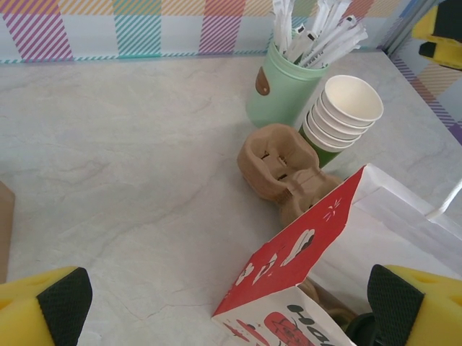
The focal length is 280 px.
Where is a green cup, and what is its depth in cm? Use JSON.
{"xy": [284, 84], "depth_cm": 46.1}
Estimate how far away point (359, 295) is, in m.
0.331
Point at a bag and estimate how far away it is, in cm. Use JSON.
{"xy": [371, 223], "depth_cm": 24.5}
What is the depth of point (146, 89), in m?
0.549
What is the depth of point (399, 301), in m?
0.078
